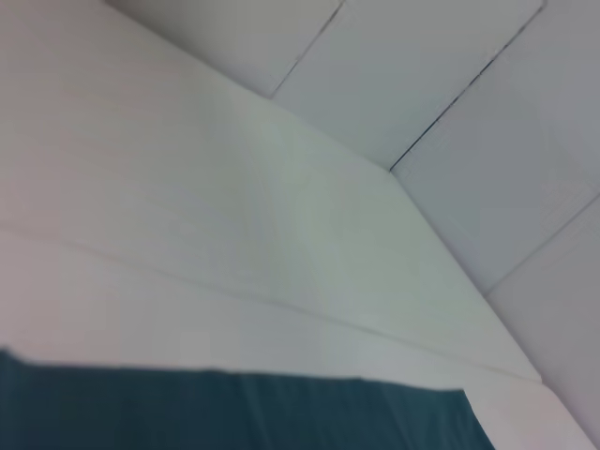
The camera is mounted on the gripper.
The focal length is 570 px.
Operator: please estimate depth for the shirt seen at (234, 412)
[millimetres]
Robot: Approximately 405 millimetres
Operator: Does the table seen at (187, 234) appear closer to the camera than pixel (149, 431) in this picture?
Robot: No
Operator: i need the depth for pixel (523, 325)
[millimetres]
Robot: Approximately 1034 millimetres
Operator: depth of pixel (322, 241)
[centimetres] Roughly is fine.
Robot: Approximately 77 centimetres
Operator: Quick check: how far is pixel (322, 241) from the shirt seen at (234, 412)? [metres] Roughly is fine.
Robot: Approximately 0.39 metres
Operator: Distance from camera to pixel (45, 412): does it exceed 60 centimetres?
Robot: No
